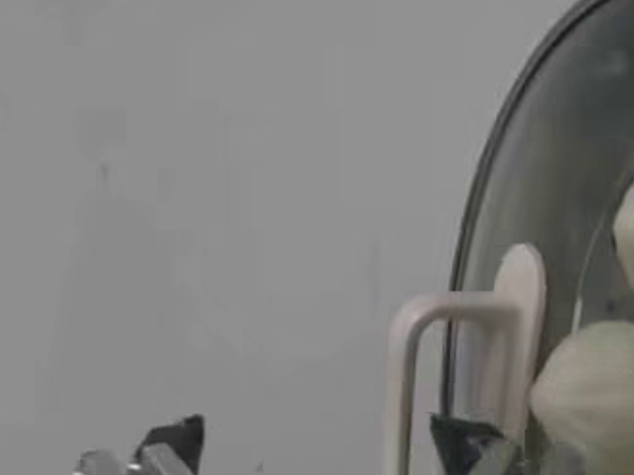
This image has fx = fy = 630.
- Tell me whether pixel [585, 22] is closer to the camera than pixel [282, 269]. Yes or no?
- Yes
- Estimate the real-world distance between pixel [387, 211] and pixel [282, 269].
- 9.6 cm
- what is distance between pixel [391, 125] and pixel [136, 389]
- 29.2 cm
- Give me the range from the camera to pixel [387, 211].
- 51.3 cm
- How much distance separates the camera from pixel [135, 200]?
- 50.4 cm
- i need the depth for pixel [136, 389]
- 48.7 cm
